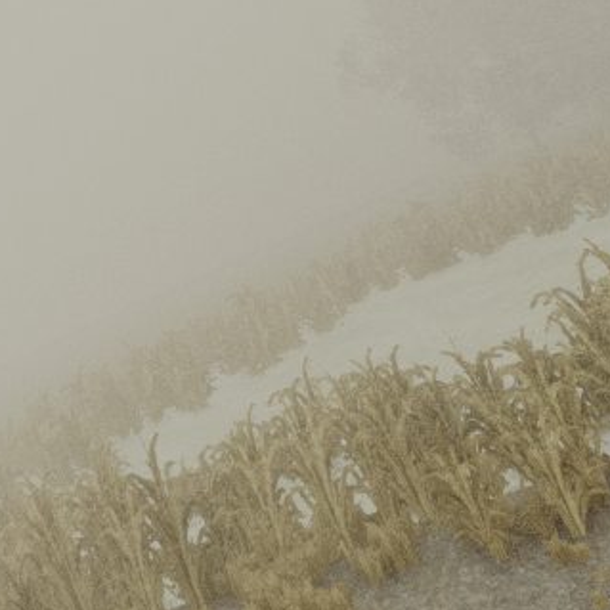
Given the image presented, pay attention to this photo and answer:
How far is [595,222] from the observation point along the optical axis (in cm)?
1871

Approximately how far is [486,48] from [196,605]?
34680mm

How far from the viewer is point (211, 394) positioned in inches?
646

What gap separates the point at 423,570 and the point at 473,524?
667 millimetres

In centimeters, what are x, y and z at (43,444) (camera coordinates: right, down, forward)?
(-617, 325, 1397)

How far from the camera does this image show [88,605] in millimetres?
6970

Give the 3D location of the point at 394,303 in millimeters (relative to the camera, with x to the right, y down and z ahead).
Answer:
(2569, -182, 19867)

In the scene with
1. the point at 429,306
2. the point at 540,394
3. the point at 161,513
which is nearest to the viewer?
the point at 540,394

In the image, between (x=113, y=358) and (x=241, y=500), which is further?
(x=113, y=358)

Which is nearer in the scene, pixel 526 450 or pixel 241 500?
pixel 526 450

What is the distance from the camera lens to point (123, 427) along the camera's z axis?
52.0ft

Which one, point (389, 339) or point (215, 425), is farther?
point (389, 339)

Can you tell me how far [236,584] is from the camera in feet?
22.6

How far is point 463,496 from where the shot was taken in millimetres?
5943

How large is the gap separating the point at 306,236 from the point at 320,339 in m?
32.9

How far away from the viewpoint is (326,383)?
51.0ft

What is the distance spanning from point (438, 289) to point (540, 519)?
13.7 meters

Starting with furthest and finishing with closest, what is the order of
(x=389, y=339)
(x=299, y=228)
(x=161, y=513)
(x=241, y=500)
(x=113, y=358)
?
(x=299, y=228) > (x=113, y=358) > (x=389, y=339) > (x=241, y=500) > (x=161, y=513)

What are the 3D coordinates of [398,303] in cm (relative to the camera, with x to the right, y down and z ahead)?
(266, -18, 1971)

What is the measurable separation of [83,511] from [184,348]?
9.12m

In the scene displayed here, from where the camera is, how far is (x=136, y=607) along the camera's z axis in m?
7.18
